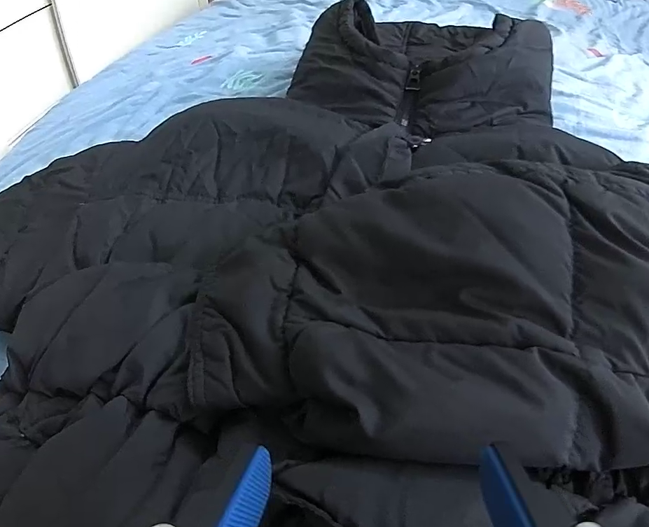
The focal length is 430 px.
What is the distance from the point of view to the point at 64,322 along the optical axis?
0.228 m

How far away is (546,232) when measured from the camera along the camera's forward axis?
17.8 cm

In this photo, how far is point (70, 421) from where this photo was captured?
0.192 m

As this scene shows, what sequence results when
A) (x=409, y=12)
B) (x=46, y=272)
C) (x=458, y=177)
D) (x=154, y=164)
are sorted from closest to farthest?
(x=458, y=177) → (x=46, y=272) → (x=154, y=164) → (x=409, y=12)

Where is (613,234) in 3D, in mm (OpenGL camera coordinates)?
(135, 19, -171)

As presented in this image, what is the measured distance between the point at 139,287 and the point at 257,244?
7.9 cm

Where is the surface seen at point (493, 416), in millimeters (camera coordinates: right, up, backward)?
(61, -54, -139)

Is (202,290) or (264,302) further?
(202,290)

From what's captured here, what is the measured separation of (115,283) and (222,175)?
135 millimetres

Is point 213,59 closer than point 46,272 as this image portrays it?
No

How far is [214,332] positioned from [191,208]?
0.148 metres

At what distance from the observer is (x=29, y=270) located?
305 millimetres

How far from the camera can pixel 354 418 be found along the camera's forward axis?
0.148 meters

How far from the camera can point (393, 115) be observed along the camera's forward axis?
1.254 feet

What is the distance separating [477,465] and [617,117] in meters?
0.548

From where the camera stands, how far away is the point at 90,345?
0.217 meters

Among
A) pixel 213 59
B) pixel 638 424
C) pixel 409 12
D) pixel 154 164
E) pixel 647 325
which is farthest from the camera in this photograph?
pixel 409 12

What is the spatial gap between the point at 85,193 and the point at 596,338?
1.356 ft

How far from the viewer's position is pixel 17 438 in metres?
0.186

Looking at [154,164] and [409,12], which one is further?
[409,12]

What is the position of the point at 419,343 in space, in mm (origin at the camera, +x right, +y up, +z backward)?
(38, -32, -171)

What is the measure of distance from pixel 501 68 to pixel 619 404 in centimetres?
34.1

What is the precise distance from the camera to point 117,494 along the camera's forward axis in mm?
148
